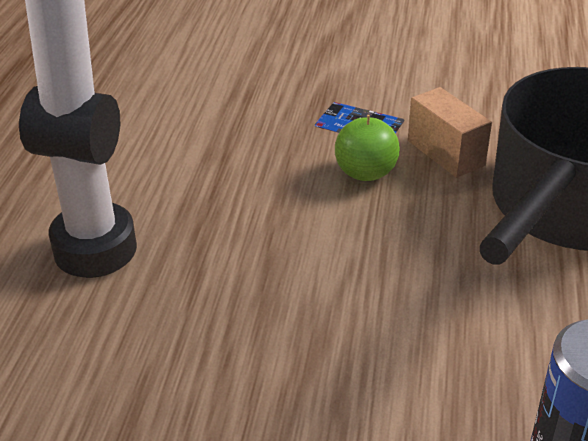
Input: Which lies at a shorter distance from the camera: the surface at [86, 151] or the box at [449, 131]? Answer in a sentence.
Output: It looks like the surface at [86, 151] is nearer.
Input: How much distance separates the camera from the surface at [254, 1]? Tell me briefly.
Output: Roughly 123.6 cm.
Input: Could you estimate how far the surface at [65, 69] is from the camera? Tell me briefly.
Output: 70.4 cm from the camera.
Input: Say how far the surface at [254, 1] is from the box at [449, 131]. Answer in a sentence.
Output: I'd say 44.1 cm.
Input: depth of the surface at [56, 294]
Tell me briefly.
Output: 79.9 cm or so.
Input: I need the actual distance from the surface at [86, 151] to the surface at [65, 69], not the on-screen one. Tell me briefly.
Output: Around 6.6 cm.
